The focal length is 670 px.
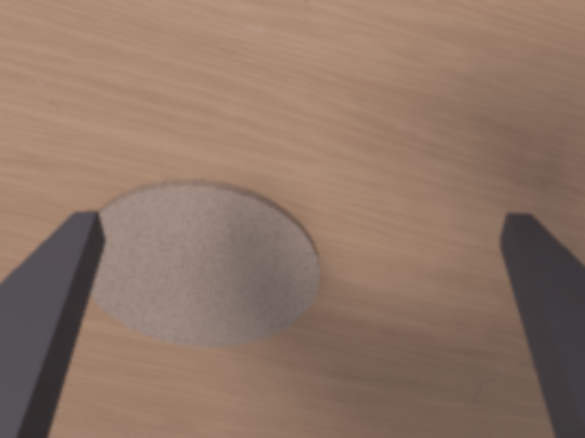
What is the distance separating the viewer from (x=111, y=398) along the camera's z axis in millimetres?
366

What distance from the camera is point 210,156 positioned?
0.25 m

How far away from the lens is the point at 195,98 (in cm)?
22.9

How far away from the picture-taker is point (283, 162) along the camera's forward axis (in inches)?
9.84

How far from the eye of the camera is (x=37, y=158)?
9.86 inches

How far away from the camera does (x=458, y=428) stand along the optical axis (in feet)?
1.25

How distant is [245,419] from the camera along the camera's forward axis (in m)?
0.38

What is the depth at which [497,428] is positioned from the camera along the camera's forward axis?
1.249 feet

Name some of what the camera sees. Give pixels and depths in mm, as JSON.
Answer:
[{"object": "coaster", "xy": [203, 264], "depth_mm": 285}]
